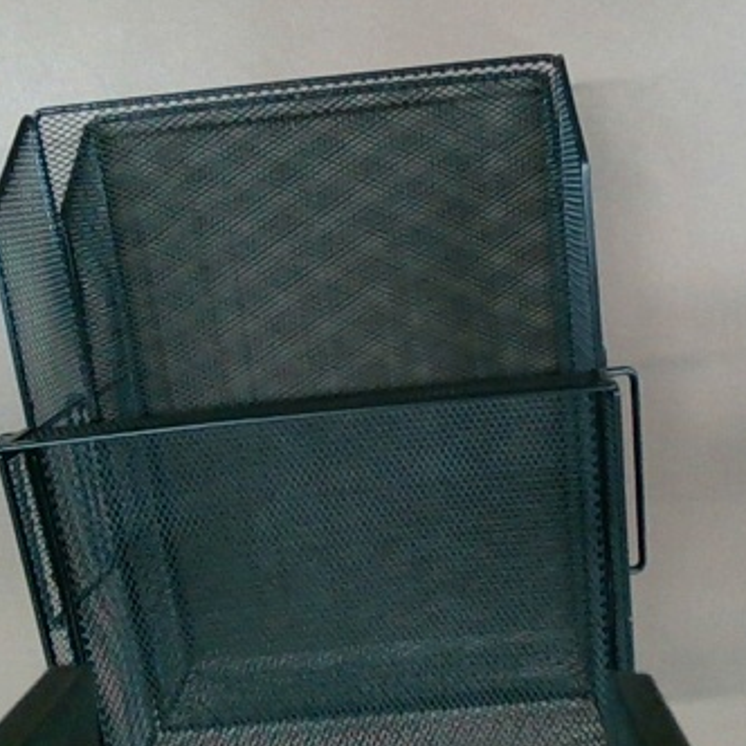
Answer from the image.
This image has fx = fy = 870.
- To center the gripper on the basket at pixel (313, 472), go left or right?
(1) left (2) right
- 1
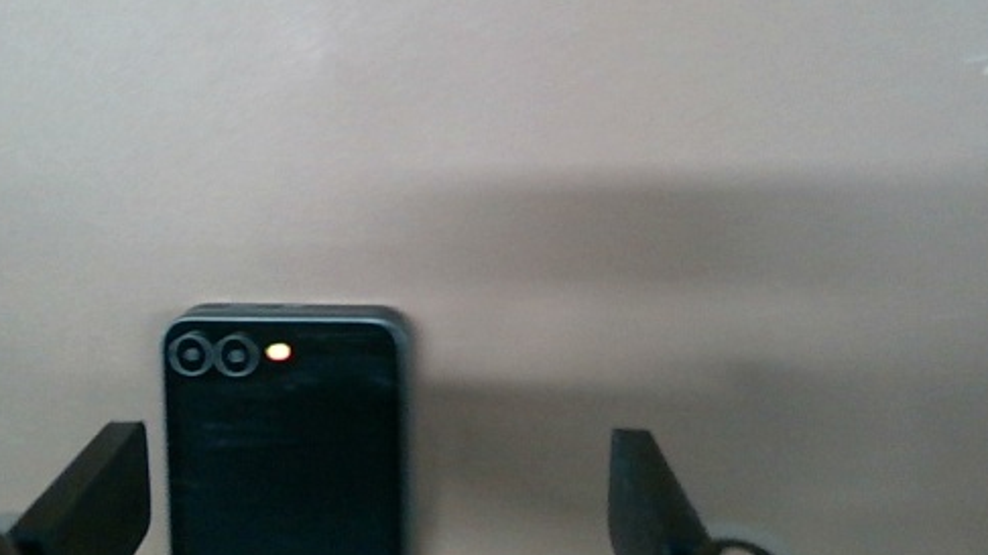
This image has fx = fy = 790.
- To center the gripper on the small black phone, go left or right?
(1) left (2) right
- 1
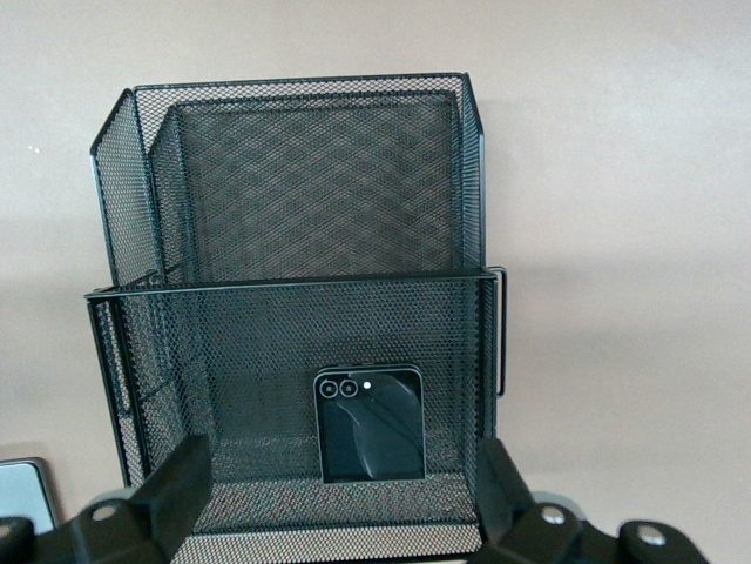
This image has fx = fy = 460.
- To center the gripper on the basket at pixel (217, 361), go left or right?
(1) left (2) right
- 1
